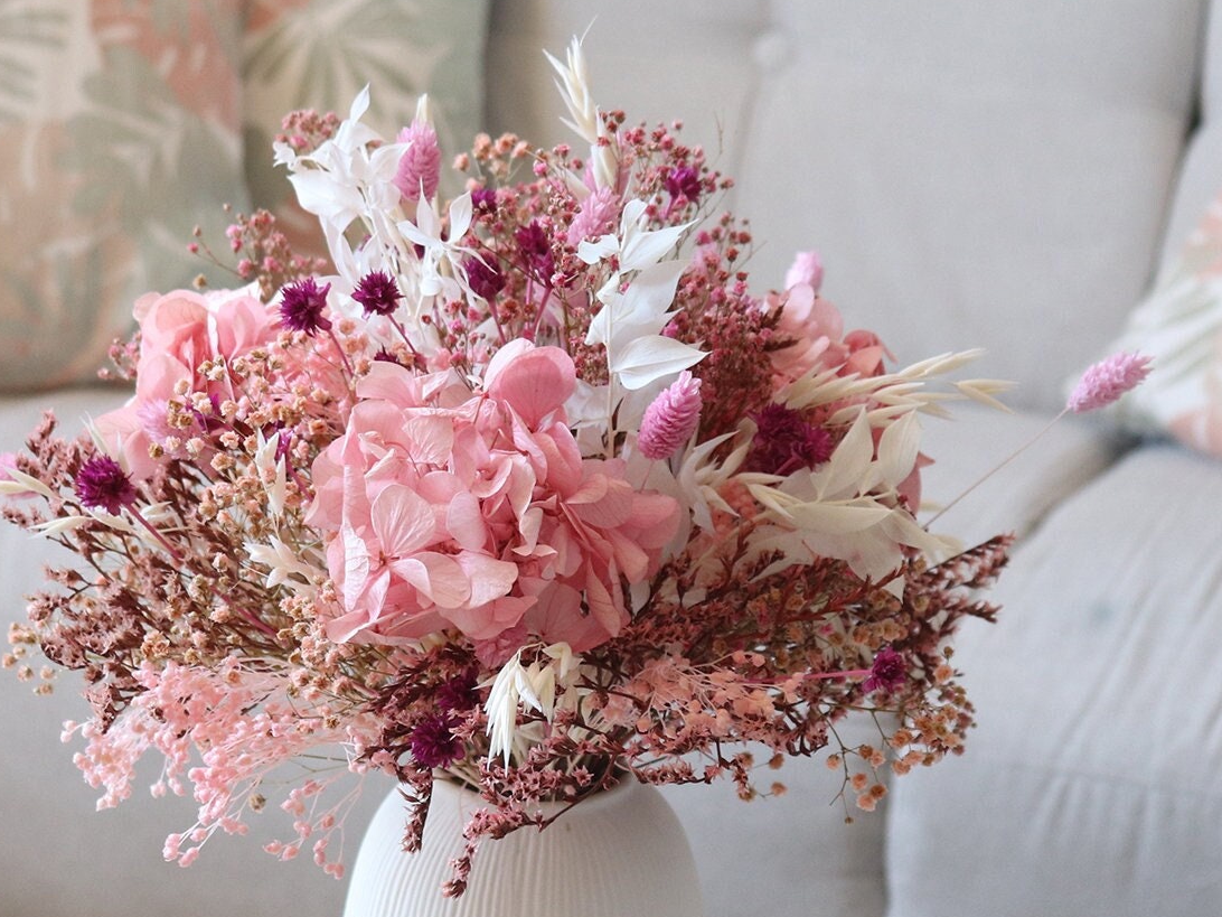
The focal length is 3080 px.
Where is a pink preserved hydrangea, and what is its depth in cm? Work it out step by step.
Position in the image: (481, 512)
Edges: (317, 471), (659, 552)
Span in the image = √((659 - 317)² + (552 - 471)²) = 351 px
Real span ≈ 11.8 cm
Distance from the camera = focal length · real span / span in the image = 3080 · 11.8 / 351 = 103.5 cm
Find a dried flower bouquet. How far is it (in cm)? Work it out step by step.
Position in the image: (501, 505)
Edges: (6, 514), (1139, 371)
Span in the image = √((1139 - 6)² + (514 - 371)²) = 1142 px
Real span ≈ 39.8 cm
Distance from the camera = focal length · real span / span in the image = 3080 · 39.8 / 1142 = 107.3 cm
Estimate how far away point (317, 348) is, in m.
1.077
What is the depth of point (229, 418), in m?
1.068
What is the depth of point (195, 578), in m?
1.075
